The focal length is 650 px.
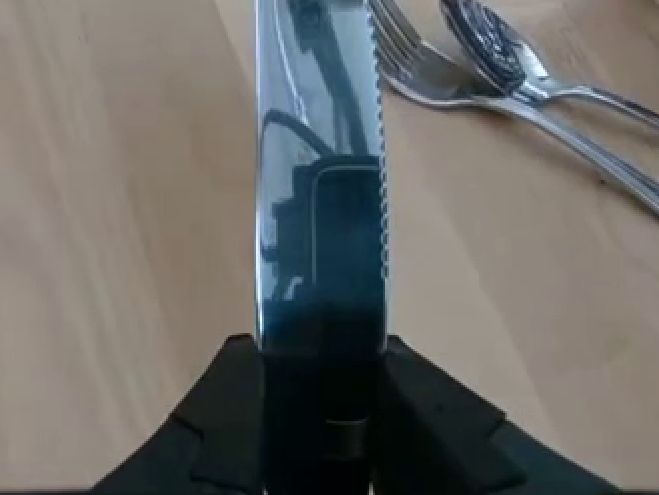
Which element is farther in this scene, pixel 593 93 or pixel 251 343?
pixel 593 93

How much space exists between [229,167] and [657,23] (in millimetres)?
195

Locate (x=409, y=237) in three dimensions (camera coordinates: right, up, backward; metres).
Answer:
(0.023, 0.003, -0.199)

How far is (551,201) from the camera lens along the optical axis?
0.717 ft

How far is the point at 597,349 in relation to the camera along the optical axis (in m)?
0.20

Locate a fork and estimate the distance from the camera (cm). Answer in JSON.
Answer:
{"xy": [575, 137], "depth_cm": 22.9}

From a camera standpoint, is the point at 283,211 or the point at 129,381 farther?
the point at 129,381

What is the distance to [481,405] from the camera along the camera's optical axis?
0.264 feet

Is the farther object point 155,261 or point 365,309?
point 155,261

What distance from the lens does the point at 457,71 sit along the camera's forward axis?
0.23 m

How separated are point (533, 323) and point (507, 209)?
3.9 centimetres

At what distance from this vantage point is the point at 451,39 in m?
0.24

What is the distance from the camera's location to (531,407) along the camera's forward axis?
182 millimetres

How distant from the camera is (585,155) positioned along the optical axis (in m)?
0.23

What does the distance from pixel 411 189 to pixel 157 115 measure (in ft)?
0.27

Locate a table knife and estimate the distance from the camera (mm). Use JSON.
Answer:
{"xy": [313, 123], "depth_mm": 87}

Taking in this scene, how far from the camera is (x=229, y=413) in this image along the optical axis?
7.3cm

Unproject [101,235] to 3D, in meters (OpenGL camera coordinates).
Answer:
(-0.064, 0.003, -0.174)

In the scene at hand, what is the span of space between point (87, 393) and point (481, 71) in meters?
0.16
